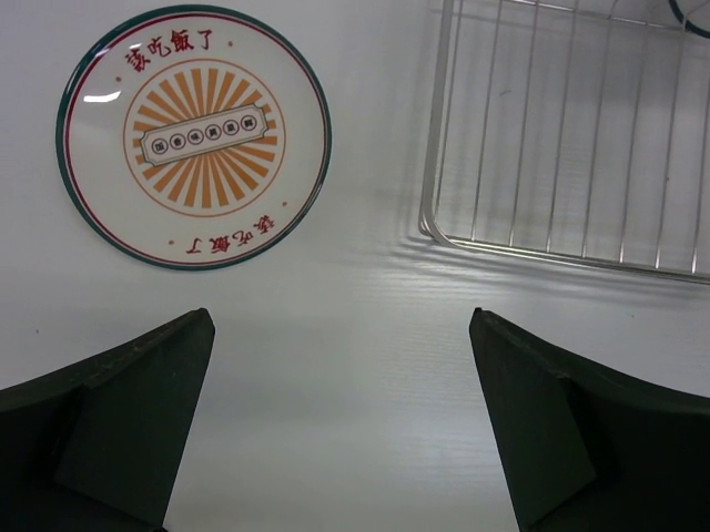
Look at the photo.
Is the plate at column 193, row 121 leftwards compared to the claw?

yep

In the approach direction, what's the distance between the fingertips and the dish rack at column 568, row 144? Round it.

roughly 9 inches

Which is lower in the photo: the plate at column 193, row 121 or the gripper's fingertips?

the gripper's fingertips

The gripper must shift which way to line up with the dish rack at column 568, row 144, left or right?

right

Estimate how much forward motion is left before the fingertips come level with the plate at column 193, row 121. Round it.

roughly 9 inches

